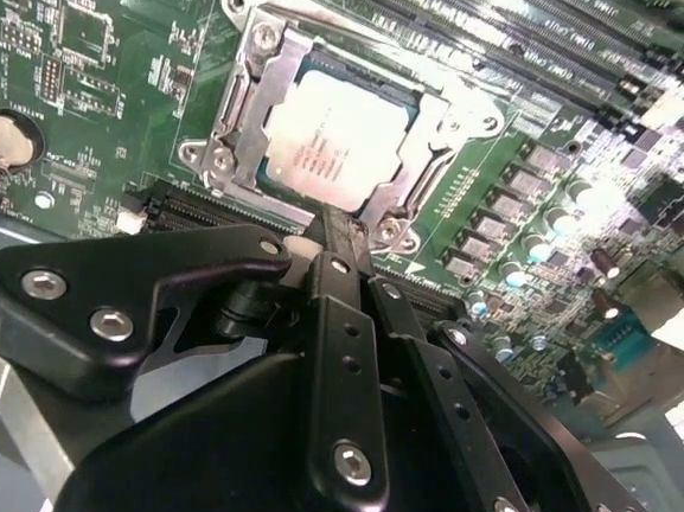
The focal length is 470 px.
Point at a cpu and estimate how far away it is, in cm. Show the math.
Pixel: (337, 139)
Endpoints: (272, 117), (397, 168)
Apparent span = √((397 - 272)² + (168 - 117)²) = 135 px
Actual span ≈ 4.9 cm
Distance from the camera = focal length · actual span / apparent span = 470 · 4.9 / 135 = 17.1 cm
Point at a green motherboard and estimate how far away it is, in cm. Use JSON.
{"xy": [104, 49], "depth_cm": 16.2}
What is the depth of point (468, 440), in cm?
7.7
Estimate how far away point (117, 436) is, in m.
0.061
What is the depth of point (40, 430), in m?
0.064
